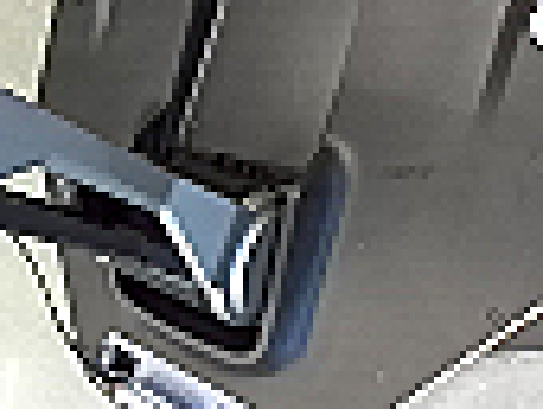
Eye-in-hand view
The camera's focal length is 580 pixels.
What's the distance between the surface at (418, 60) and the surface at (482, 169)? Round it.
Approx. 11 centimetres.

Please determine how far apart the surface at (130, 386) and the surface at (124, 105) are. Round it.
Approx. 31 centimetres.

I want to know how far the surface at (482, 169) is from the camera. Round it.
Approx. 46 centimetres.

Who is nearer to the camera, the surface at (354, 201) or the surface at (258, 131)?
The surface at (354, 201).

